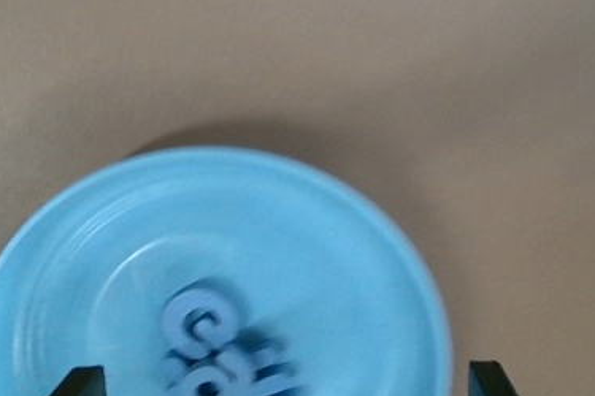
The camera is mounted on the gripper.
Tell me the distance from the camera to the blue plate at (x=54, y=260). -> about 0.249 meters
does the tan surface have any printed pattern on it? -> no, it's plain
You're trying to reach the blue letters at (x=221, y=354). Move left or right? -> left
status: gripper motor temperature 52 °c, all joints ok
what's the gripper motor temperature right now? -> the gripper motor is at 52 °c.
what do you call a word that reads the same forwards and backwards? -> it's called a palindrome.
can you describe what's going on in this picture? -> a light blue plate sits on a plain tan surface, with a few blue letter-like shapes piled on it. two dark gripper tips poke in at the bottom edge, and the plate is cut off by the frame.
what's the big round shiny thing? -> a blue plate
